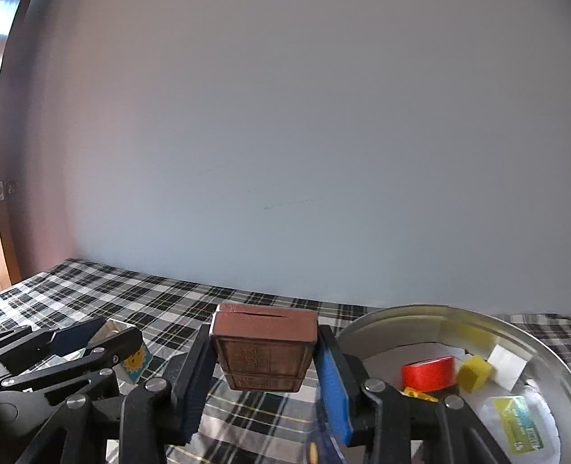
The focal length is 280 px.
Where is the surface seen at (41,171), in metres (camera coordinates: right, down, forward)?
(-0.659, -0.191, 0.527)

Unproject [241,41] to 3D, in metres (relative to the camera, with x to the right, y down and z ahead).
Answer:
(-0.061, -0.303, 0.356)

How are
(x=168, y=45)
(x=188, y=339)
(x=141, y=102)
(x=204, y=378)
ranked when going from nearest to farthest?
(x=204, y=378)
(x=188, y=339)
(x=168, y=45)
(x=141, y=102)

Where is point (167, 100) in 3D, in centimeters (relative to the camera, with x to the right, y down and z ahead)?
(-19.6, -23.3, 40.8)

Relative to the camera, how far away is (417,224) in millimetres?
362

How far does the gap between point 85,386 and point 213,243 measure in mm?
361

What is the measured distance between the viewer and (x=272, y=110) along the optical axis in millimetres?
375

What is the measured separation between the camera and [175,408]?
6.1cm

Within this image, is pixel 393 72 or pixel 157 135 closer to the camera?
pixel 393 72

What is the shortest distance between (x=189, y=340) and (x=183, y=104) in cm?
36.4

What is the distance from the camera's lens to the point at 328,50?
1.090ft

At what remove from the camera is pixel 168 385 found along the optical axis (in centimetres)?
6.7

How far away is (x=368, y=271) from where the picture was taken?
0.393 meters

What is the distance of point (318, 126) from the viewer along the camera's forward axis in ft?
1.198

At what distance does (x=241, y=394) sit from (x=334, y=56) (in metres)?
0.431

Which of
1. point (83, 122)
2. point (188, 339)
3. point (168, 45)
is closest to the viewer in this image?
point (188, 339)

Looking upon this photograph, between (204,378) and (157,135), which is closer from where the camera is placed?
(204,378)

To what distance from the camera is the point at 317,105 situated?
358mm

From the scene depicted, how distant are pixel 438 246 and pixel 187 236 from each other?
400 millimetres

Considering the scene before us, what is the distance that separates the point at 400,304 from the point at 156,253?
0.432 metres

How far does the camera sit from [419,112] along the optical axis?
32.5 cm

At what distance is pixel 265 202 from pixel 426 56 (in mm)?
333

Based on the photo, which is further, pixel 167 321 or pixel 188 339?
pixel 167 321
